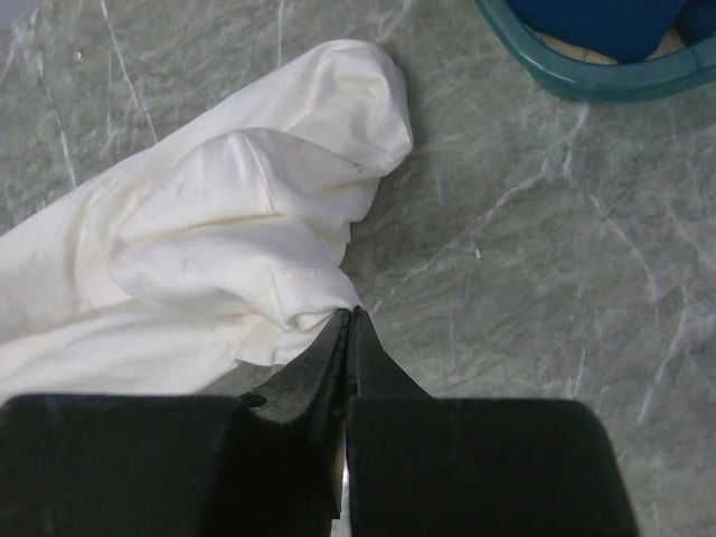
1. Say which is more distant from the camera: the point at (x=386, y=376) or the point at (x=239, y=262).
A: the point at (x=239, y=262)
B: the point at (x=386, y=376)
A
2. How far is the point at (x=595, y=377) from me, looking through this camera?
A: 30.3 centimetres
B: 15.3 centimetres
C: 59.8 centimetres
A
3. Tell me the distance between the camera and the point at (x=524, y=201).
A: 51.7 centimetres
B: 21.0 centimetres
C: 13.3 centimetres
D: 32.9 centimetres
D
